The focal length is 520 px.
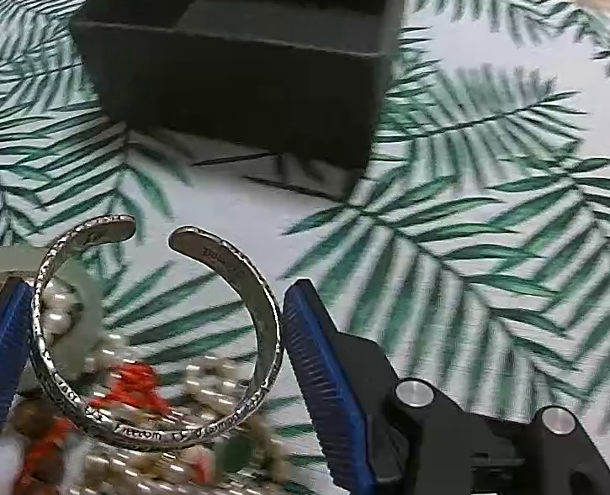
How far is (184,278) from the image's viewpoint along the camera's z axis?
0.182 m

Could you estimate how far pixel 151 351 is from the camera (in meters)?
0.166

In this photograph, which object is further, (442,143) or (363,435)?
(442,143)

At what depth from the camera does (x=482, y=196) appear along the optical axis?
19.9 centimetres

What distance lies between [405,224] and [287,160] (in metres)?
0.056

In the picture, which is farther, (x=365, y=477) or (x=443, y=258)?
(x=443, y=258)

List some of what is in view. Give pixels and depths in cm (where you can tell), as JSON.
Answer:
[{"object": "silver cuff bracelet", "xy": [162, 344]}, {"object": "black box", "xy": [246, 41], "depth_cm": 16.4}]

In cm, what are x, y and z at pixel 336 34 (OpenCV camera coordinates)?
(2.0, -10.9, 25.6)

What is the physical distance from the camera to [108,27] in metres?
0.173

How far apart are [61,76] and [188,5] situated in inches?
3.35

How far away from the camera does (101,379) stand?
0.486ft

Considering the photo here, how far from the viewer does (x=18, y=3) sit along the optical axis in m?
0.299

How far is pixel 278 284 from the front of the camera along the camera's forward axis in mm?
180

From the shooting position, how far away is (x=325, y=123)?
18.8 centimetres

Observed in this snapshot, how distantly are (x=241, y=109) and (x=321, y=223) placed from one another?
0.176 feet

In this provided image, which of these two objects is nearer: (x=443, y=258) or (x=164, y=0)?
(x=443, y=258)

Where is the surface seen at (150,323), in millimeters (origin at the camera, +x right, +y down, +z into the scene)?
(-52, 27, 172)

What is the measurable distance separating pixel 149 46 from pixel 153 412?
13.0 cm
